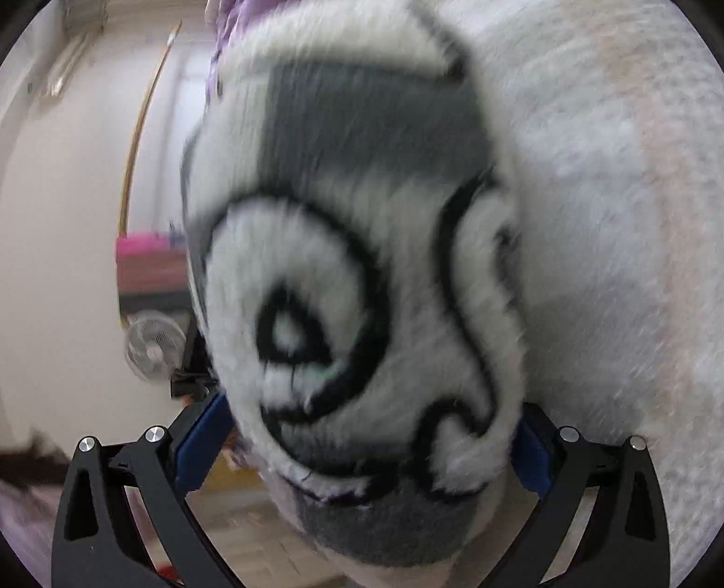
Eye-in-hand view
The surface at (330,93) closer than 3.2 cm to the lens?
No.
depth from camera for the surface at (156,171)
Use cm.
Roughly 144.9 cm.
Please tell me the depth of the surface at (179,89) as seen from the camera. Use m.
Roughly 1.473 m.
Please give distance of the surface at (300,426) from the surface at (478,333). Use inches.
Roughly 1.8 in.
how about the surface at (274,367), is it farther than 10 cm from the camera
No.
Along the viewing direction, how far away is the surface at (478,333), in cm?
Roughly 6.1 cm.
